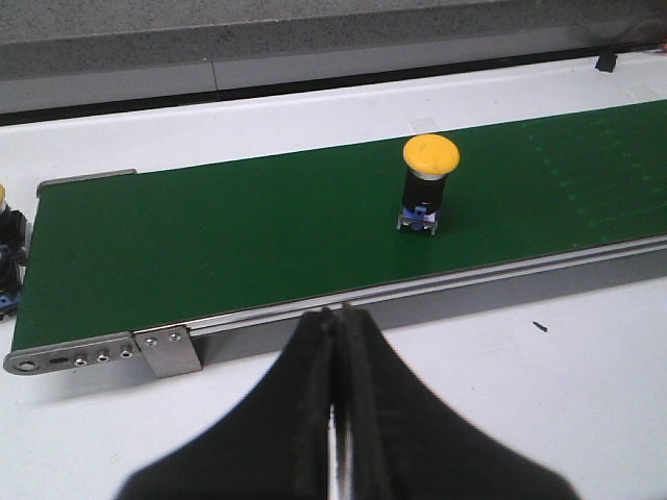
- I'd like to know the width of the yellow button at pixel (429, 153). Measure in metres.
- approx. 0.036 metres
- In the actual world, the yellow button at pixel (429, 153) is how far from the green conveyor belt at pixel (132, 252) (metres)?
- approx. 0.225 metres
